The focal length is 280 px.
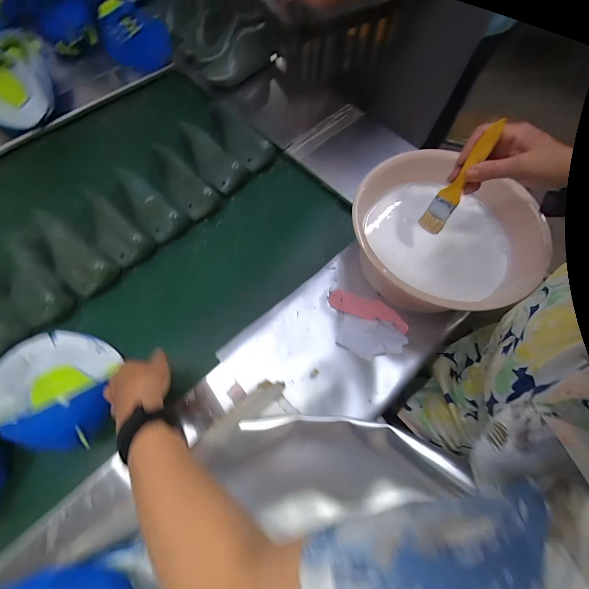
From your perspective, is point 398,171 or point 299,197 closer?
point 398,171

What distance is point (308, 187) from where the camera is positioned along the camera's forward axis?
0.672m

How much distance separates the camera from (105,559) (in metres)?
0.327

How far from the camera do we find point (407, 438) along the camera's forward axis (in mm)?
391

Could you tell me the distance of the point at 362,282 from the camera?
1.800ft

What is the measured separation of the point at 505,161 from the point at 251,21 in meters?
0.759

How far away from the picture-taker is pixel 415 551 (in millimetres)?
136

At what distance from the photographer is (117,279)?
1.901ft

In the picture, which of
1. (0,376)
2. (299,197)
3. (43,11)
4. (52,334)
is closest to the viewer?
(0,376)

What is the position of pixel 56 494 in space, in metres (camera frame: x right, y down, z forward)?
(-0.417, 0.350, 0.484)

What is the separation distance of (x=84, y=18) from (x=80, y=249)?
67.1cm

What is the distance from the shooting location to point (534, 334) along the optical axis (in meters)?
0.258

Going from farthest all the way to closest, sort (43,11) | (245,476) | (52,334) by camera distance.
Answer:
(43,11) > (52,334) > (245,476)

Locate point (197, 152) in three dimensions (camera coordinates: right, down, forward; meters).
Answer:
(-0.259, -0.380, 0.738)

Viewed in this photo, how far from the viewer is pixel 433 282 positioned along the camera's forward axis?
1.650 feet

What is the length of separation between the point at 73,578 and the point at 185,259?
0.523m

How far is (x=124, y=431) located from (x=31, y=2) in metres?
1.313

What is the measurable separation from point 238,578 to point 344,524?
8.6 centimetres

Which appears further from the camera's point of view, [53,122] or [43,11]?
[43,11]

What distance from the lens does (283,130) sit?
34.61 inches

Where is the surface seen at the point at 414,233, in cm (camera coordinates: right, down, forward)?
(22.1, -11.2, 50.7)

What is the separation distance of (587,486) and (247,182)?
70.0 cm
